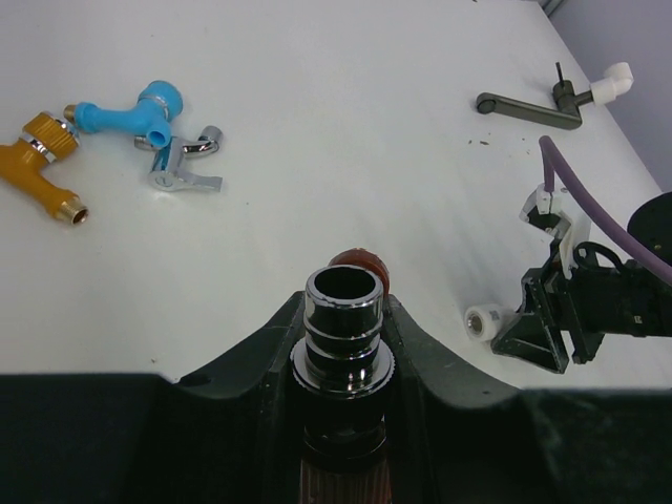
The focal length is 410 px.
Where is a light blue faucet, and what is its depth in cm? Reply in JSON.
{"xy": [148, 120], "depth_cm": 37.5}
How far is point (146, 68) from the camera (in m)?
0.451
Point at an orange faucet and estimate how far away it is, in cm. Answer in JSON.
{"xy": [47, 141], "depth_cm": 35.2}
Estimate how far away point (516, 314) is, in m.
0.431
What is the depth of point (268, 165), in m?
0.452
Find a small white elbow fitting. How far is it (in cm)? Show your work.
Location: (616, 83)
Endpoints: (605, 73), (618, 95)
Apparent size = √((618 - 605)² + (95 - 73)²) = 26 px
Real size ≈ 4.1 cm
Distance from the camera = focal length · real size / apparent size = 410 · 4.1 / 26 = 64.7 cm
